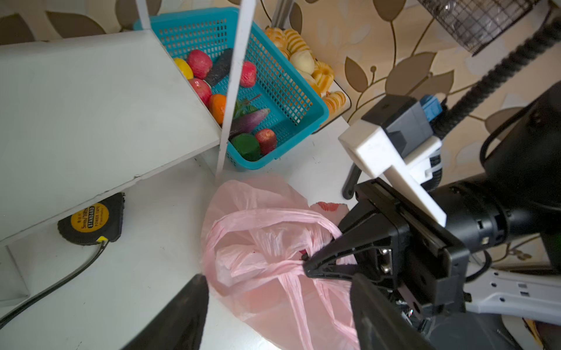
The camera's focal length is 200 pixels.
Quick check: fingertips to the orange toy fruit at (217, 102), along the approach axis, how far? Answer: 370 mm.
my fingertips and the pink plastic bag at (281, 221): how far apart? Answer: 72 mm.
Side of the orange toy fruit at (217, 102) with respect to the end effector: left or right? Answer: Left.
